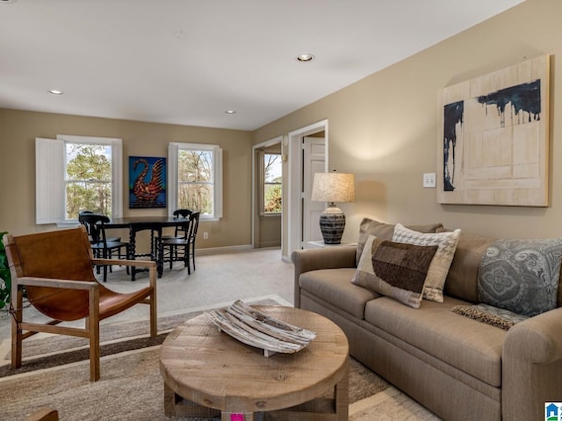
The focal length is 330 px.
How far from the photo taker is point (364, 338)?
6.77ft

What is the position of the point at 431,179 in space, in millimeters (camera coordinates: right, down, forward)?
(1301, -269, 2844)

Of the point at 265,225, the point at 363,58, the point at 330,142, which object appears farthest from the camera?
the point at 265,225

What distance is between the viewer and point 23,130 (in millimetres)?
4960

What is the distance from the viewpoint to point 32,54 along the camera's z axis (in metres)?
2.98

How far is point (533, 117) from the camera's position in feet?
6.98

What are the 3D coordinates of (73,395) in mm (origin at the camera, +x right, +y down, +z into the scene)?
(-1130, 1011, 1768)

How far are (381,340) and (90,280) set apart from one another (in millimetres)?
2164

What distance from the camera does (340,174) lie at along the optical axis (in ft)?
11.5

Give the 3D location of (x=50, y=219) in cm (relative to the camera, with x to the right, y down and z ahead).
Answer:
(-363, 15, 511)

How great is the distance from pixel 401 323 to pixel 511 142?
4.88 feet

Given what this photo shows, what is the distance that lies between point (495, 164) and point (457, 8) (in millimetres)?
1117

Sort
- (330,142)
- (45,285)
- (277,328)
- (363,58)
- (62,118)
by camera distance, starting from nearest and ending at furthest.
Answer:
(277,328) → (45,285) → (363,58) → (330,142) → (62,118)

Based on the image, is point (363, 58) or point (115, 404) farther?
point (363, 58)

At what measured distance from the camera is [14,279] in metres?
2.01

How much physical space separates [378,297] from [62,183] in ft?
17.1

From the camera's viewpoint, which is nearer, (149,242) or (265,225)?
(149,242)

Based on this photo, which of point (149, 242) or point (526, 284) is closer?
point (526, 284)

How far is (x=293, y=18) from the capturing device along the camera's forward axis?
2.41 m

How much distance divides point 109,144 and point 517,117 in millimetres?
5509

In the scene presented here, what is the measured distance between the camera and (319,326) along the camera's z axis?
169cm

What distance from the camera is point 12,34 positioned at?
2585 mm

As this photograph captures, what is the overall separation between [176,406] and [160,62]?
2.98 metres
